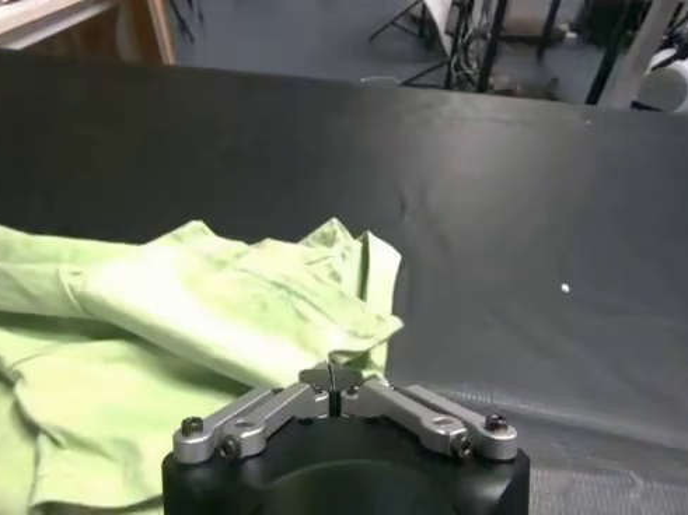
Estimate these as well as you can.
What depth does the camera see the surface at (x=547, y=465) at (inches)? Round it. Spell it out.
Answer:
Nine inches.
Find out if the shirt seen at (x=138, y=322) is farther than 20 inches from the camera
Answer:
No.
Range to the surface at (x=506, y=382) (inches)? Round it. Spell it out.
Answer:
Eleven inches.
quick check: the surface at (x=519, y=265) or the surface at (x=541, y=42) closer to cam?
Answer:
The surface at (x=519, y=265).
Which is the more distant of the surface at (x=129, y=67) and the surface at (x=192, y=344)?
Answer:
The surface at (x=129, y=67).
